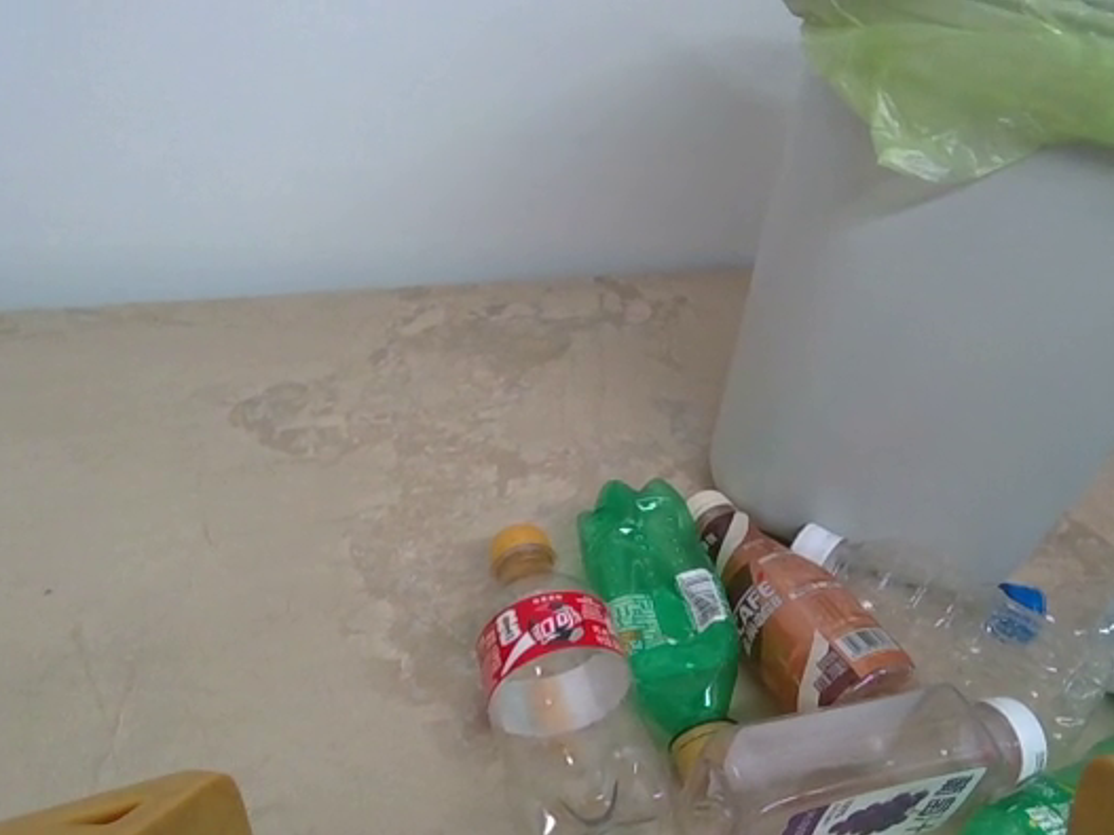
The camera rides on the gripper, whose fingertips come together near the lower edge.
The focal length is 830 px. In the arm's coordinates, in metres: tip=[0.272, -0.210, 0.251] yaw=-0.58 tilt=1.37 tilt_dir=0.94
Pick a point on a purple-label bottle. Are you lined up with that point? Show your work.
Purple-label bottle: pixel (855, 776)
Spot straight below the gripper: below the image
Gap right in the image: about 0.115 m
Gap up in the image: about 0.128 m
Image right, in the arm's axes = (cos(yaw), sin(yaw)) = (cos(-0.58), sin(-0.58)) = (0.836, -0.548)
Image up, in the arm's axes = (-sin(yaw), cos(yaw)) = (0.548, 0.836)
Move = gap right * image right + gap up * image up = 0.115 * (0.836, -0.548) + 0.128 * (0.548, 0.836) = (0.166, 0.044) m
New position = tip + move = (0.272, -0.210) + (0.166, 0.044) = (0.438, -0.166) m
Distance to move = sqrt(0.166^2 + 0.044^2) = 0.172 m
Lined up (within 0.02 m)? 0.172 >= 0.02, so no
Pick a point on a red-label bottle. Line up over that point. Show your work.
Red-label bottle: pixel (552, 671)
Spot straight below the gripper: below the image
Gap right in the image: about -0.003 m
Gap up in the image: about 0.160 m
Image right, in the arm's axes = (cos(yaw), sin(yaw)) = (cos(-0.58), sin(-0.58)) = (0.836, -0.548)
Image up, in the arm's axes = (-sin(yaw), cos(yaw)) = (0.548, 0.836)
Move = gap right * image right + gap up * image up = -0.003 * (0.836, -0.548) + 0.160 * (0.548, 0.836) = (0.085, 0.135) m
New position = tip + move = (0.272, -0.210) + (0.085, 0.135) = (0.357, -0.075) m
Distance to move = sqrt(0.085^2 + 0.135^2) = 0.160 m
Lined up already (within 0.02 m)? 0.160 >= 0.02, so no
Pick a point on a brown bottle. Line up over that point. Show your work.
Brown bottle: pixel (808, 626)
Spot straight below the gripper: below the image
Gap right in the image: about 0.109 m
Gap up in the image: about 0.205 m
Image right, in the arm's axes = (cos(yaw), sin(yaw)) = (cos(-0.58), sin(-0.58)) = (0.836, -0.548)
Image up, in the arm's axes = (-sin(yaw), cos(yaw)) = (0.548, 0.836)
Move = gap right * image right + gap up * image up = 0.109 * (0.836, -0.548) + 0.205 * (0.548, 0.836) = (0.203, 0.112) m
New position = tip + move = (0.272, -0.210) + (0.203, 0.112) = (0.475, -0.098) m
Distance to move = sqrt(0.203^2 + 0.112^2) = 0.232 m
Lined up already (within 0.02 m)? 0.232 >= 0.02, so no
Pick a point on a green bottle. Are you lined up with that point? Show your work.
Green bottle: pixel (654, 597)
Spot straight below the gripper: below the image
Gap right in the image: about 0.042 m
Gap up in the image: about 0.231 m
Image right, in the arm's axes = (cos(yaw), sin(yaw)) = (cos(-0.58), sin(-0.58)) = (0.836, -0.548)
Image up, in the arm's axes = (-sin(yaw), cos(yaw)) = (0.548, 0.836)
Move = gap right * image right + gap up * image up = 0.042 * (0.836, -0.548) + 0.231 * (0.548, 0.836) = (0.162, 0.170) m
New position = tip + move = (0.272, -0.210) + (0.162, 0.170) = (0.434, -0.040) m
Distance to move = sqrt(0.162^2 + 0.170^2) = 0.235 m
Lined up (within 0.02 m)? 0.235 >= 0.02, so no
